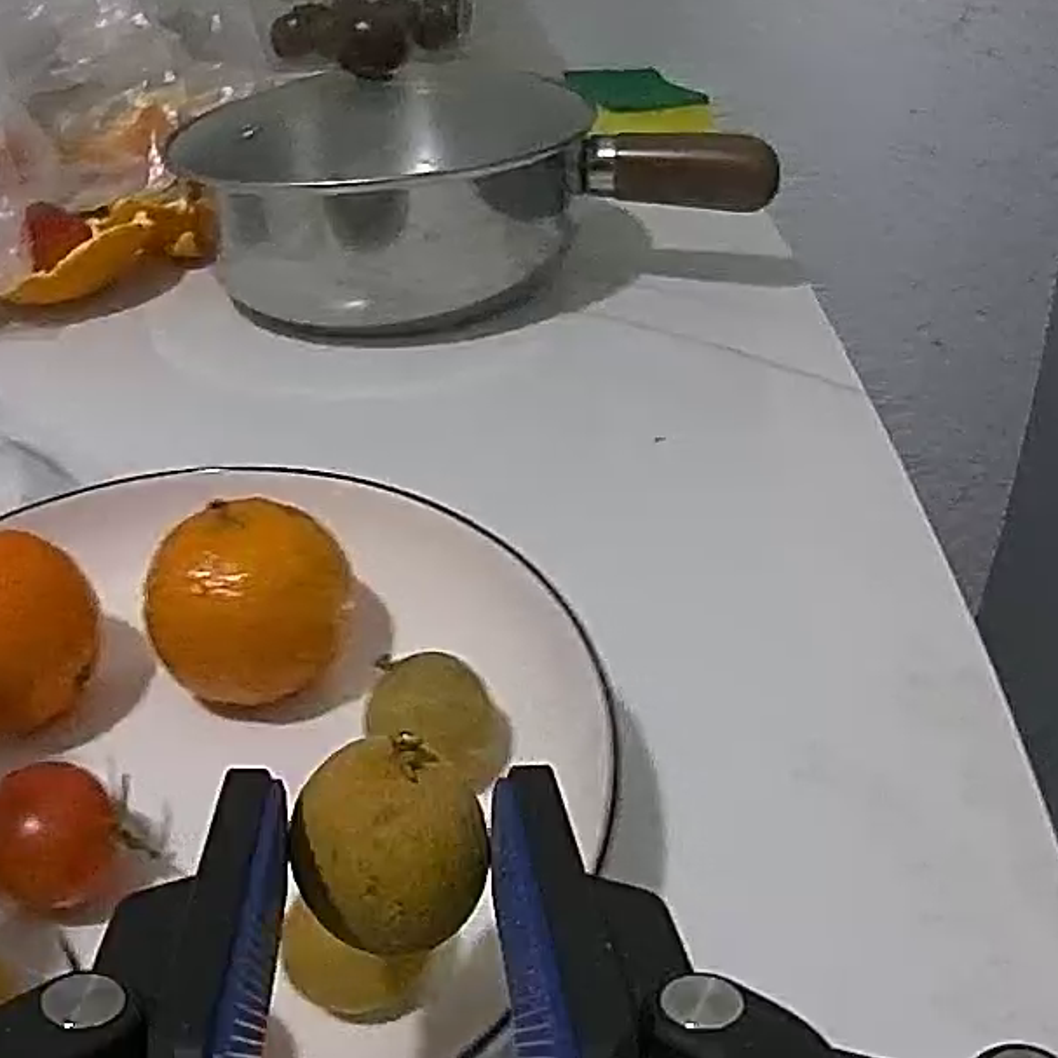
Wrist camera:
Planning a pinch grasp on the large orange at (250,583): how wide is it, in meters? 0.042 m.
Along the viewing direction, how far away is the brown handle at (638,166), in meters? 0.366 m.
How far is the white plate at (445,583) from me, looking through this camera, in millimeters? 233 mm.
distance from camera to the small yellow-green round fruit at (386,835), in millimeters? 114 mm.
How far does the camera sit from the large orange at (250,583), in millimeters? 209 mm.
